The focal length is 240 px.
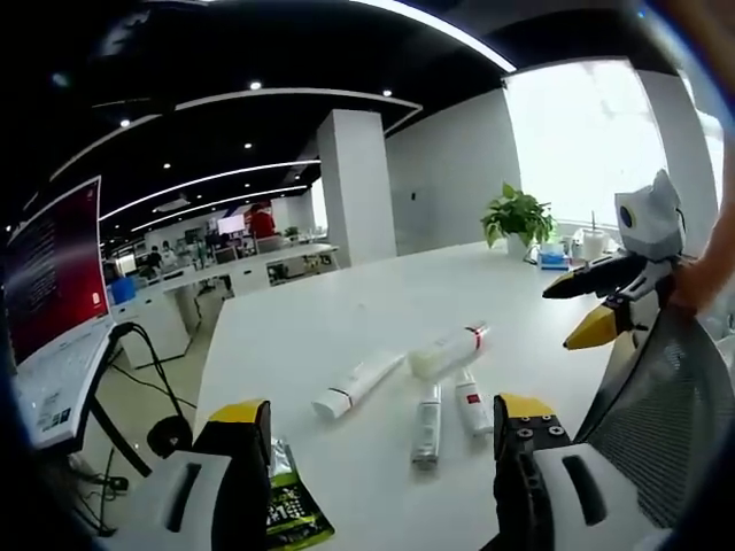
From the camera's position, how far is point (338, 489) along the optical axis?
17.4cm

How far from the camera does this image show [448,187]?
2914mm

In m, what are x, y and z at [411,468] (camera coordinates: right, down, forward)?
(0.033, 0.179, 0.194)

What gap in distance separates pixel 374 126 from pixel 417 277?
8.863 feet

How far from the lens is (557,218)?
1.922 m

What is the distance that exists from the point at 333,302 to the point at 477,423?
0.579 meters

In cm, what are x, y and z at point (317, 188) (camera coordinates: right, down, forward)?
(-133.1, -221.0, 483.8)

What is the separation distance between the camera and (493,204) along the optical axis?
1150 millimetres

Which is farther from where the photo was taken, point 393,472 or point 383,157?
point 383,157

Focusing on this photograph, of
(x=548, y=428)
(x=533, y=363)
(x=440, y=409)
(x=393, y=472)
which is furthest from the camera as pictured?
(x=533, y=363)

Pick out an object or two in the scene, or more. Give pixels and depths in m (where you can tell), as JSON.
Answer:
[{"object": "potted plant", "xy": [517, 215], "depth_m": 0.995}, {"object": "white table", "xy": [345, 310], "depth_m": 0.658}, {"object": "silver tube", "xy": [428, 423], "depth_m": 0.231}, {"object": "white tube", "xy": [356, 385], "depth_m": 0.326}, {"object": "red label", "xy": [469, 404], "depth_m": 0.247}, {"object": "red band", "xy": [478, 336]}]

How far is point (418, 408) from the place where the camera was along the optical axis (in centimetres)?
26.0

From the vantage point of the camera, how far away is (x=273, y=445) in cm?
22.6

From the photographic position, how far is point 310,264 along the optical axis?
4615mm

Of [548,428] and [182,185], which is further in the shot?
[182,185]

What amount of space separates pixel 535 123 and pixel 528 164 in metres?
0.510

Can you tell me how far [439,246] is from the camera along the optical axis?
3336 mm

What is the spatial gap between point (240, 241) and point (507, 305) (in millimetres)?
4996
